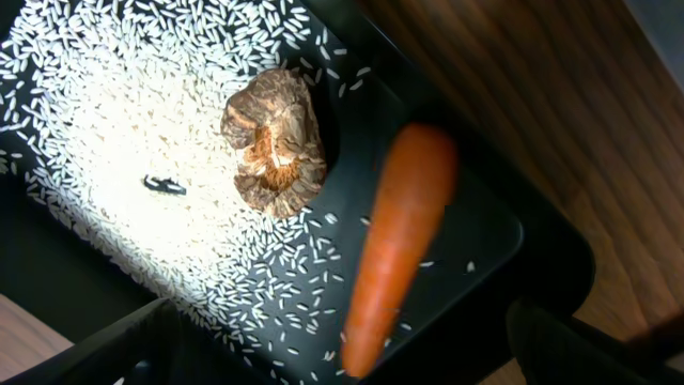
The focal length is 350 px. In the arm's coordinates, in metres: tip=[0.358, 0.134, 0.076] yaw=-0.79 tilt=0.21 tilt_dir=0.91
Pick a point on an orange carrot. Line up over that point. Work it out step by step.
Orange carrot: at (417, 187)
Going straight down, the gripper lands at: (347, 217)
Offset right in the image ~ 0.028 m
Offset up in the image ~ 0.024 m
Image right, in the arm's axes = (cos(yaw), sin(yaw)) = (cos(-0.79), sin(-0.79)) = (0.704, -0.710)
Image up, in the arm's axes = (-sin(yaw), cos(yaw)) = (0.710, 0.704)
Move = offset right * image right + offset up * image up = 0.028 * (0.704, -0.710) + 0.024 * (0.710, 0.704) = (0.037, -0.003) m
Target = tip + move = (0.358, 0.134) + (0.037, -0.003) = (0.395, 0.131) m
Distance to move = sqrt(0.037**2 + (-0.003)**2) = 0.037 m
Already lined up (within 0.02 m)? 0.037 >= 0.02, so no
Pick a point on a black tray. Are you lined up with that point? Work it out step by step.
Black tray: at (499, 210)
Going straight down, the gripper lands at: (347, 217)
Offset right in the image ~ 0.077 m
Offset up in the image ~ 0.005 m
Image right, in the arm's axes = (cos(yaw), sin(yaw)) = (cos(-0.79), sin(-0.79)) = (0.704, -0.710)
Image up, in the arm's axes = (-sin(yaw), cos(yaw)) = (0.710, 0.704)
Move = offset right * image right + offset up * image up = 0.077 * (0.704, -0.710) + 0.005 * (0.710, 0.704) = (0.058, -0.051) m
Target = tip + move = (0.358, 0.134) + (0.058, -0.051) = (0.416, 0.083) m
Distance to move = sqrt(0.058**2 + (-0.051)**2) = 0.077 m
Lined up (within 0.02 m)? 0.077 >= 0.02, so no
